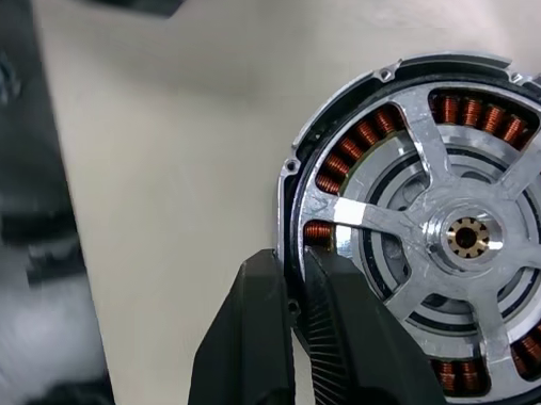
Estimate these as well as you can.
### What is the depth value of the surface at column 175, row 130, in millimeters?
132 mm

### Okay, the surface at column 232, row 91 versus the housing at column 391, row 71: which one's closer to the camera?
the housing at column 391, row 71

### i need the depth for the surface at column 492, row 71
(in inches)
4.3 in

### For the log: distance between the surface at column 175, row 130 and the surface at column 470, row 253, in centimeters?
8.9 cm

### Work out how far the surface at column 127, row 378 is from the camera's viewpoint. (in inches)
4.6 in

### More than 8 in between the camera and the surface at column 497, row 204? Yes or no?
no

